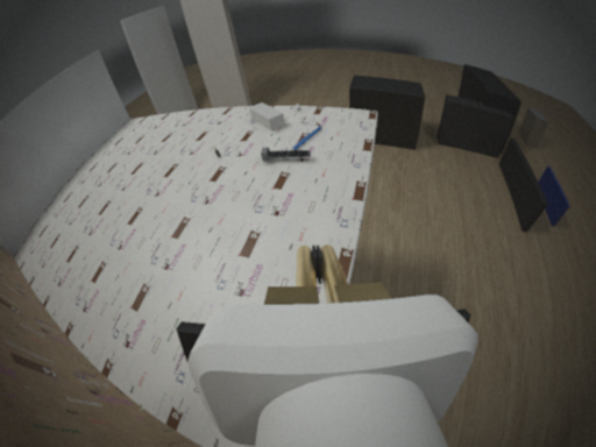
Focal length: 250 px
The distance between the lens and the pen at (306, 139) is 0.544 m.
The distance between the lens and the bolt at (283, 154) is 0.499 m.
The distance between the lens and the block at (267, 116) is 0.580 m.
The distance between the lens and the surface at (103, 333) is 0.306 m.
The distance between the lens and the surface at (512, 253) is 1.064 m.
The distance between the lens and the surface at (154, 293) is 0.349 m.
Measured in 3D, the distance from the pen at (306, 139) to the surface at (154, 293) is 0.443 m.
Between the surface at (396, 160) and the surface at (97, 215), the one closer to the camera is the surface at (97, 215).
